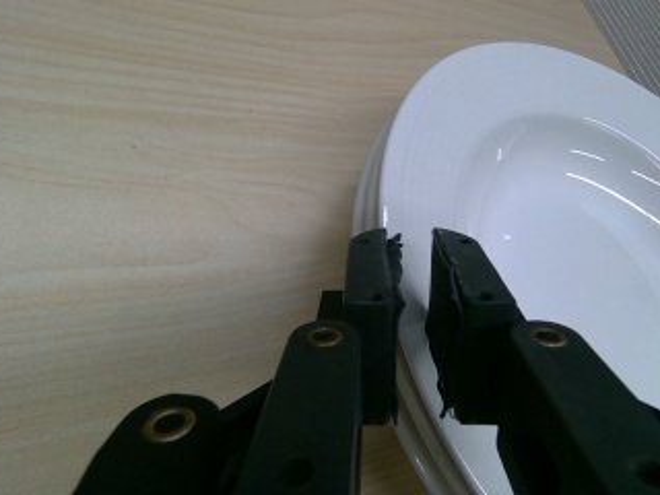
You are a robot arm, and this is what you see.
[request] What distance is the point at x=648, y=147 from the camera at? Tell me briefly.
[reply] Estimated at 190 millimeters.
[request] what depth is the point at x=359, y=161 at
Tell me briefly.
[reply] Maybe 194 millimeters.
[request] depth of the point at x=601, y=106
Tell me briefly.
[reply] Around 189 millimeters.
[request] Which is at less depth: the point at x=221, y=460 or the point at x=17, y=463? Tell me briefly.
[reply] It's the point at x=221, y=460.
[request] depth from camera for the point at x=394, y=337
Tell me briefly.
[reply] 86 millimeters or so.
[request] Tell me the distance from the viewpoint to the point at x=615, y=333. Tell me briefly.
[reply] Close to 179 millimeters.
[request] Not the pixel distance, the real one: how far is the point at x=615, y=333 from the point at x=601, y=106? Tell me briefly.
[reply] About 100 millimeters, straight-line.
